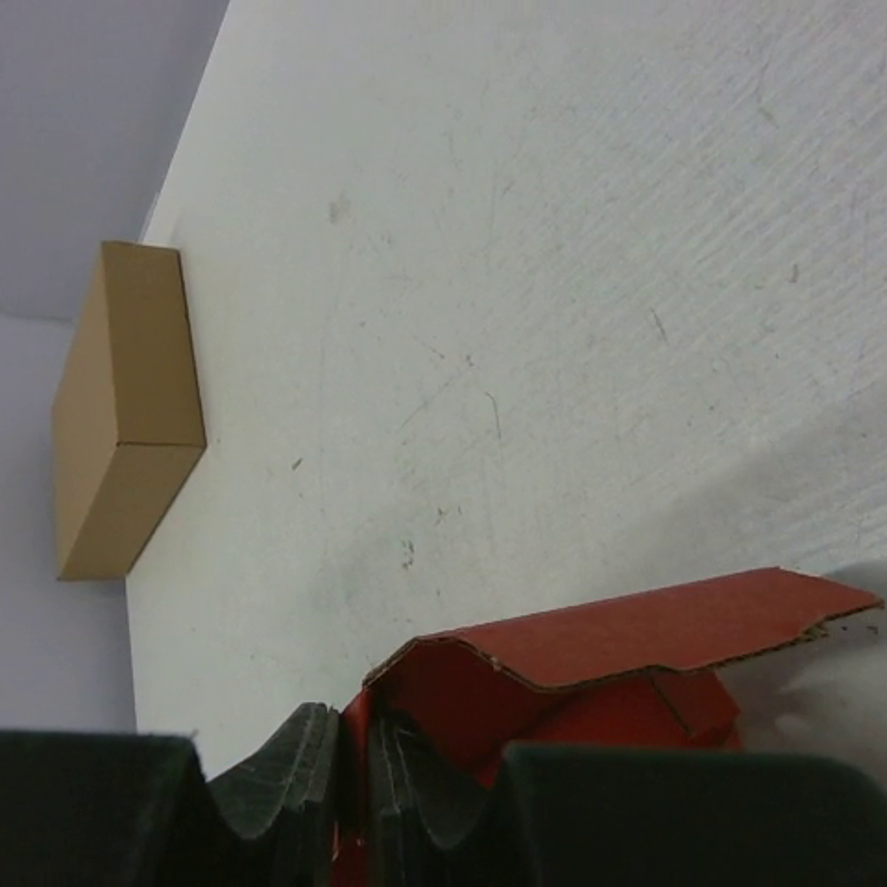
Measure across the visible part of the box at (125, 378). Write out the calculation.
Actual span ≈ 28.0 cm
Opposite edges: (121, 242), (132, 563)
Span in the image = √((132 − 121)² + (563 − 242)²) = 321 px
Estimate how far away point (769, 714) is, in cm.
15.9
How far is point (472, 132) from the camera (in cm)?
26.0
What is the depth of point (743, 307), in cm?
16.8
